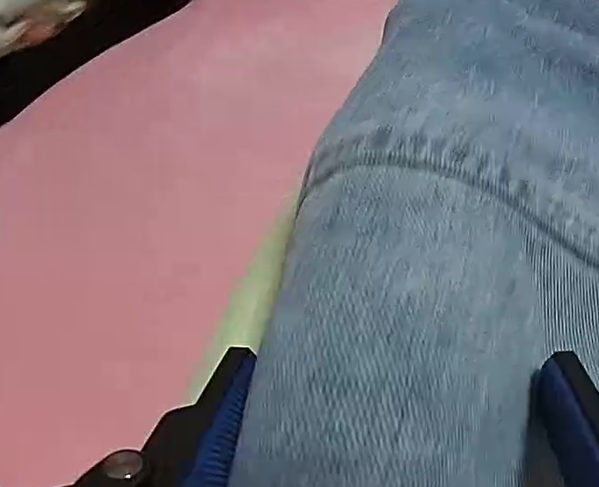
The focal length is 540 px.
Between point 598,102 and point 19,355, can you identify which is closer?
point 598,102

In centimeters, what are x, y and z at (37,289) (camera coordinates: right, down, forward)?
(-16.9, 3.0, 31.8)

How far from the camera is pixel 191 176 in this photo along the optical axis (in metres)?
0.372

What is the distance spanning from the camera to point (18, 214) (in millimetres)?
370

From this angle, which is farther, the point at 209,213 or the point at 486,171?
the point at 209,213

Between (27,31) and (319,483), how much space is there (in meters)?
0.564

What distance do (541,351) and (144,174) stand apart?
1.077ft

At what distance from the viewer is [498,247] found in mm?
109

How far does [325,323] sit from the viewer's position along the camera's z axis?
0.101 m

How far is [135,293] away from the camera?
0.309m

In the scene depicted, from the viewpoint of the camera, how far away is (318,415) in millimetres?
92

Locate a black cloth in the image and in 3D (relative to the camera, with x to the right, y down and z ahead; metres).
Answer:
(45, 61), at (-0.272, -0.182, 0.501)

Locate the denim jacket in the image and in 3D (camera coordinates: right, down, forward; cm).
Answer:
(573, 245), at (6.3, 0.1, 11.3)

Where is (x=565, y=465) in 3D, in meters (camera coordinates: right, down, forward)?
(0.046, 0.040, 0.082)

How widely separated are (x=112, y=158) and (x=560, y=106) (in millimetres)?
343

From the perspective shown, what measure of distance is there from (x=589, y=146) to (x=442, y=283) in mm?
64

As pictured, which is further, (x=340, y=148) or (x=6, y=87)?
(x=6, y=87)

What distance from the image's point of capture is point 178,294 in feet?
1.001

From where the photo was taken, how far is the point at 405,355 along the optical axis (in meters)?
0.095
